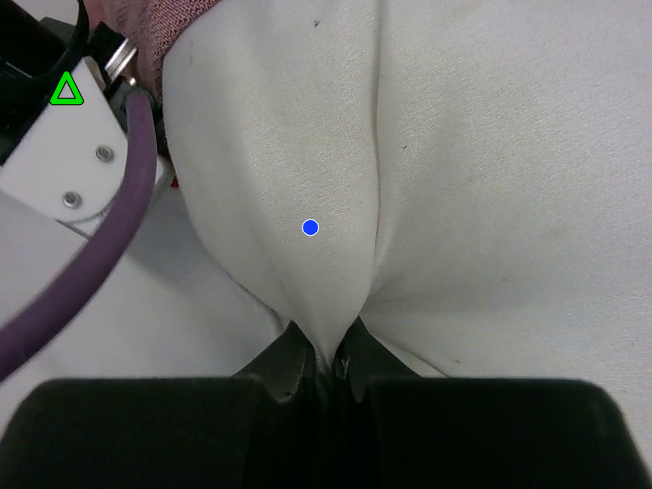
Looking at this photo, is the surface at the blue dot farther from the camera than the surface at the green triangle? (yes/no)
no
